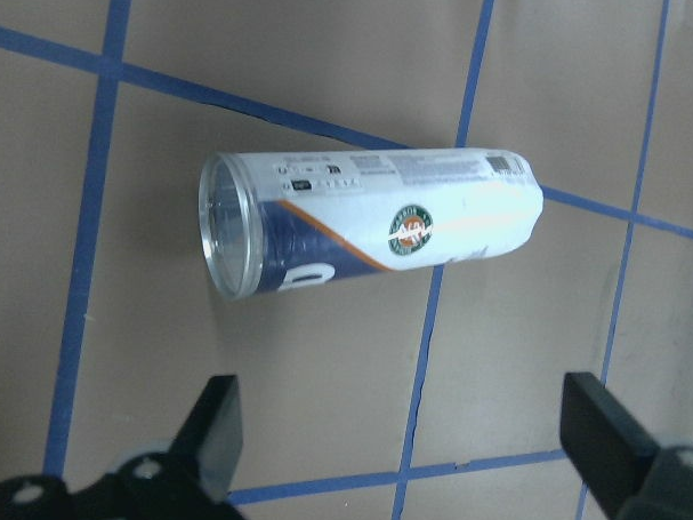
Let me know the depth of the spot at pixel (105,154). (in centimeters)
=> 28.1 centimeters
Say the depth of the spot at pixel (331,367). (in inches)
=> 14.5 inches
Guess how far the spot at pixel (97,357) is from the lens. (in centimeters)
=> 29.1 centimeters
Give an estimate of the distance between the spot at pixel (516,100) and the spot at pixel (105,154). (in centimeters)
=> 30.9 centimeters
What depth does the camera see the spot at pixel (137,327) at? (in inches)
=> 11.8 inches
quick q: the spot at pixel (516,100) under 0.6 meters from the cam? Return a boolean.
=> true
